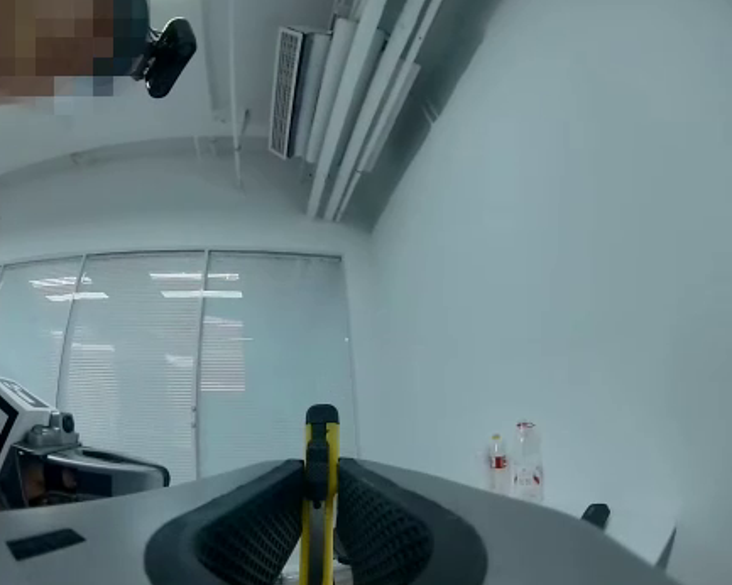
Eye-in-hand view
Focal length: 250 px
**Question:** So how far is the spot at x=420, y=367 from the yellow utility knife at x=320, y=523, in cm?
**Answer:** 150.3 cm

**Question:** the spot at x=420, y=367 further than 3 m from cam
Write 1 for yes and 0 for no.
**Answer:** 0

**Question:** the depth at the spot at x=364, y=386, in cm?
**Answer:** 179.2 cm

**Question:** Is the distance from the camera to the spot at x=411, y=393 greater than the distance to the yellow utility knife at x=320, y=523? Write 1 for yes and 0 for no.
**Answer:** 1

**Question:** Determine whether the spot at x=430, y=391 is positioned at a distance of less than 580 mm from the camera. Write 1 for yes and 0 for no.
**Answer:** 0

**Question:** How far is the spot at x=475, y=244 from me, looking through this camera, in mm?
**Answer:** 1184 mm

